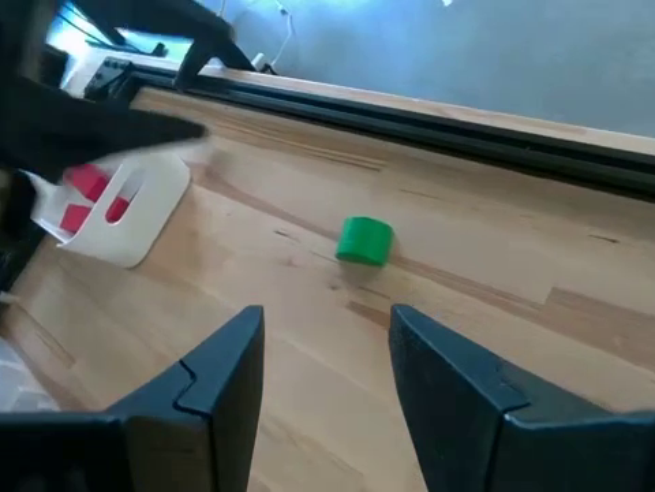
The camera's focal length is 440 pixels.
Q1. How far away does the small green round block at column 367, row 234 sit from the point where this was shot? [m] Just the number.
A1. 0.328

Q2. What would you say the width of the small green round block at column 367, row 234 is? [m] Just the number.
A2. 0.037

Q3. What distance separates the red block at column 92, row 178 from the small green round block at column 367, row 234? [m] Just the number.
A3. 0.340

